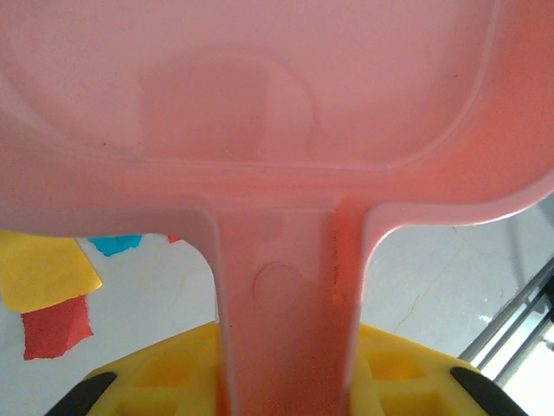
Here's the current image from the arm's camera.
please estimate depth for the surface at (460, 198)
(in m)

It's about 0.066 meters away.

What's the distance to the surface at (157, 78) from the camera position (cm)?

I'd say 7.9 centimeters.

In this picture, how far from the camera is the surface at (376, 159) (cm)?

Its depth is about 8.6 centimeters.

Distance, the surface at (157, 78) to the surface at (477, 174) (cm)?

It comes to 7.5 centimeters.

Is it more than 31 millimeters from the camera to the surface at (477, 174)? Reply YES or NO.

YES

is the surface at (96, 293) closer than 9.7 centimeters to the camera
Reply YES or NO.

NO

